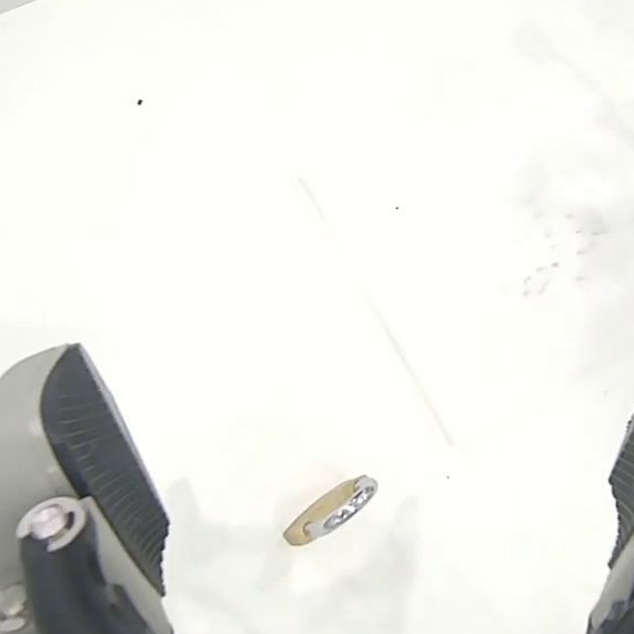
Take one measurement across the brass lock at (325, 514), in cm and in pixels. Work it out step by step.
Actual size: about 5.6 cm
Opposite edges: (288, 543), (373, 479)
Size in pixels = sqrt((373 - 288)^2 + (543 - 479)^2) = 106 px
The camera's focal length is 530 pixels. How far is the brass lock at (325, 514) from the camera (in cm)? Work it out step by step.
Depth = focal length * actual size / size in pixels = 530 * 5.6 / 106 = 28.0 cm
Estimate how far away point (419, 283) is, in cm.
34.2
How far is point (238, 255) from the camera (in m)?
0.305
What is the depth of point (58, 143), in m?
0.288
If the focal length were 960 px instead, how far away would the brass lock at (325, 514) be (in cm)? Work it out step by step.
Depth = focal length * actual size / size in pixels = 960 * 5.6 / 106 = 50.7 cm
